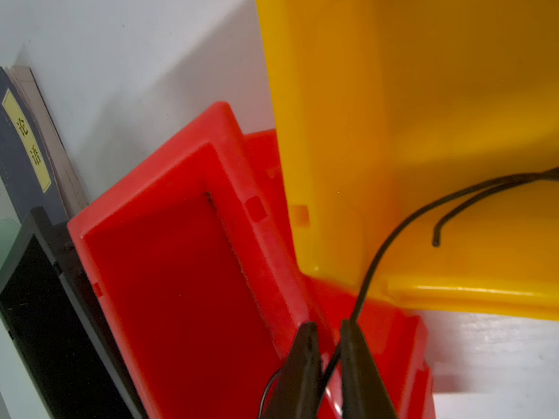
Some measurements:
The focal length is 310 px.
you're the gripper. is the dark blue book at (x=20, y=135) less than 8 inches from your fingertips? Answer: No.
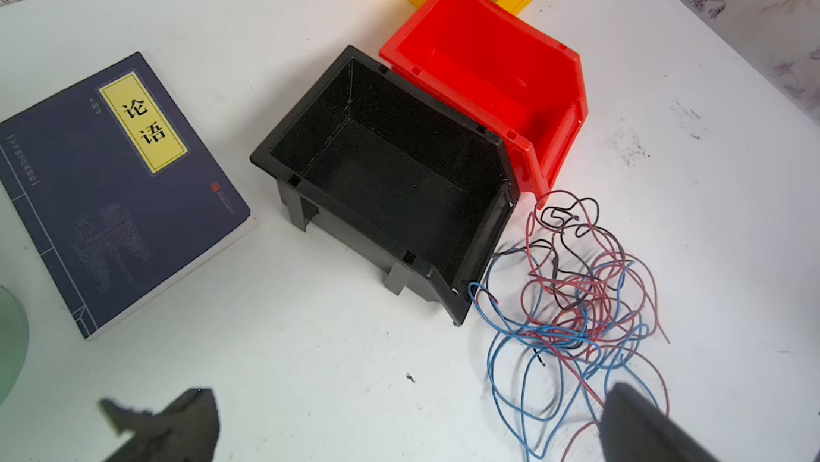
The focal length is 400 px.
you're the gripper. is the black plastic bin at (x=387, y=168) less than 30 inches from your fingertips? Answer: Yes.
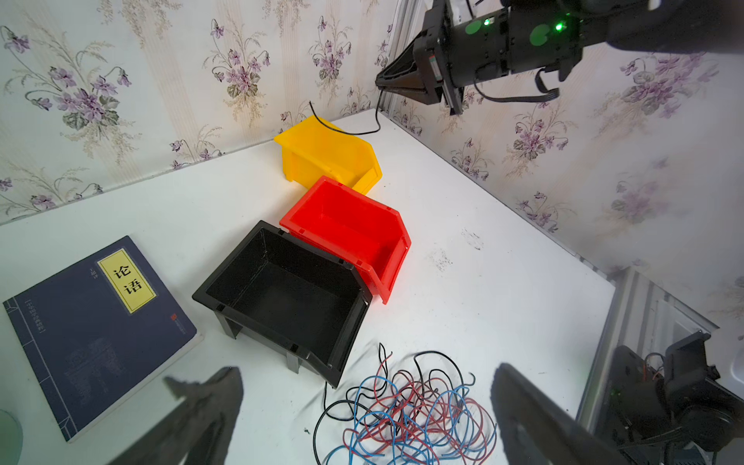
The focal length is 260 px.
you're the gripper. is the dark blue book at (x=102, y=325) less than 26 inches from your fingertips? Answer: Yes.
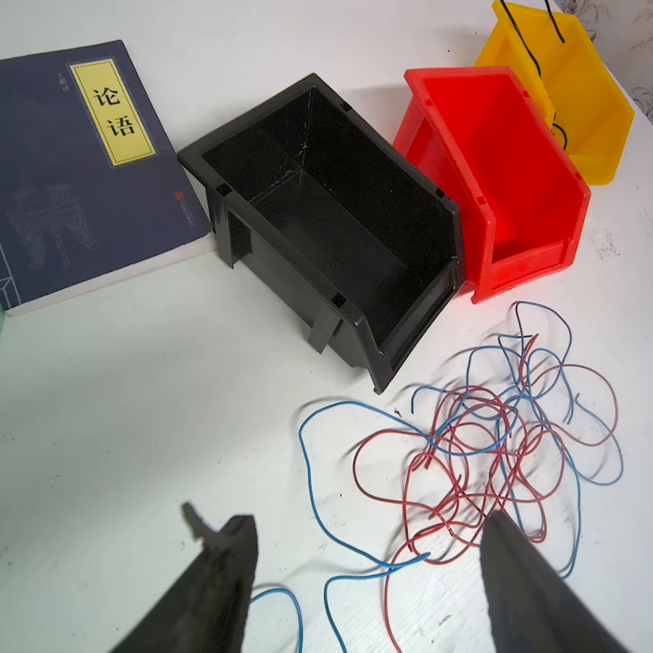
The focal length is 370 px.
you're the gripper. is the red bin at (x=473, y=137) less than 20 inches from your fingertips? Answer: Yes.
